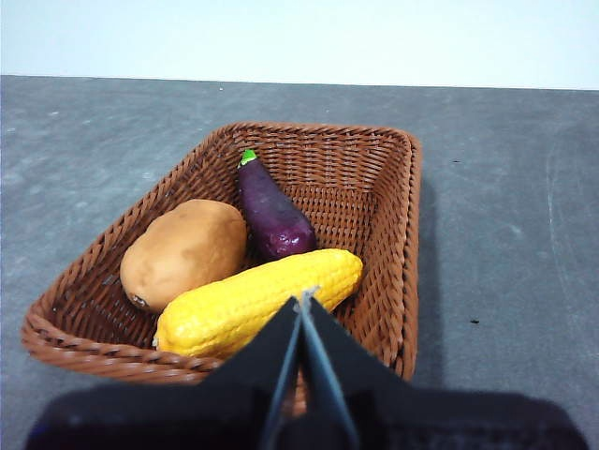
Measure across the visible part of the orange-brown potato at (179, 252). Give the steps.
Actual span ≈ 8.3 cm
Opposite edges: (121, 283), (243, 220)
Span in pixels = √((243 - 121)² + (283 - 220)²) = 137 px
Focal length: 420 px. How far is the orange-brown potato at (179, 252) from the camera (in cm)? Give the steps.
Distance = focal length · actual span / span in pixels = 420 · 8.3 / 137 = 25.4 cm
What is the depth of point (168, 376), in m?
0.177
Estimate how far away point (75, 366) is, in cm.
18.7
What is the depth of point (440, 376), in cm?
24.8
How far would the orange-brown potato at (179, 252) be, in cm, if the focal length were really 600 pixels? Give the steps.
Distance = focal length · actual span / span in pixels = 600 · 8.3 / 137 = 36.4 cm
